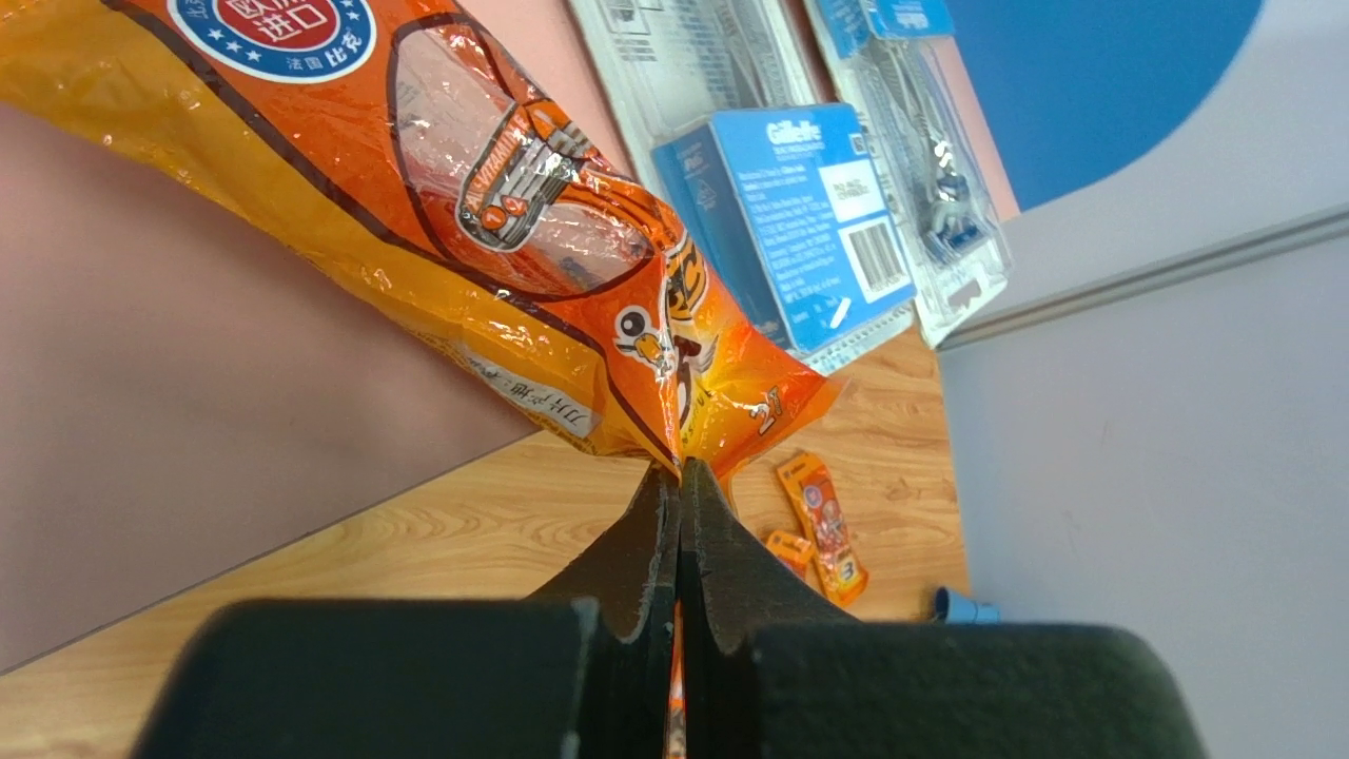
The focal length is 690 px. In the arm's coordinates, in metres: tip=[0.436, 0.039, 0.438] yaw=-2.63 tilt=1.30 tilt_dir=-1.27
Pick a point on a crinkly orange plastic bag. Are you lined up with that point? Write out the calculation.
Crinkly orange plastic bag: at (349, 117)
Where the gripper would land if lowered vertically: (680, 473)
Offset right in the image ≈ -0.078 m
Offset up in the image ≈ 0.045 m
Image right, in the arm's axes = (cos(yaw), sin(yaw)) = (cos(-2.63), sin(-2.63)) = (-0.872, -0.490)
Image up, in the arm's axes = (-sin(yaw), cos(yaw)) = (0.490, -0.872)
Move = offset right × image right + offset up × image up = -0.078 × (-0.872, -0.490) + 0.045 × (0.490, -0.872) = (0.090, -0.001) m
New position = tip + move = (0.436, 0.039) + (0.090, -0.001) = (0.526, 0.038) m
Distance to move = √(0.090² + (-0.001)²) = 0.090 m
Lined up (within 0.02 m)? 0.090 ≥ 0.02, so no
